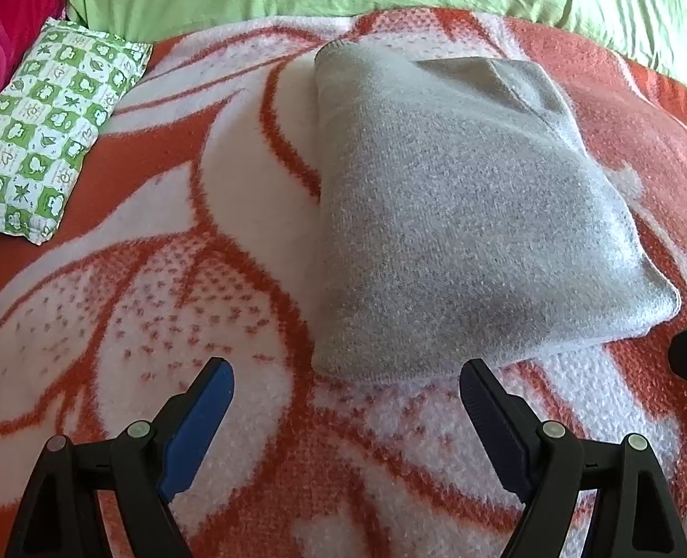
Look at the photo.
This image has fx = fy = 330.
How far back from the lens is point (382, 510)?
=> Around 12.6 centimetres.
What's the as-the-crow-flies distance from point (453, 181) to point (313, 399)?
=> Just about 14.0 centimetres.
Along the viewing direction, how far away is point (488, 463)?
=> 13.5 centimetres or so.
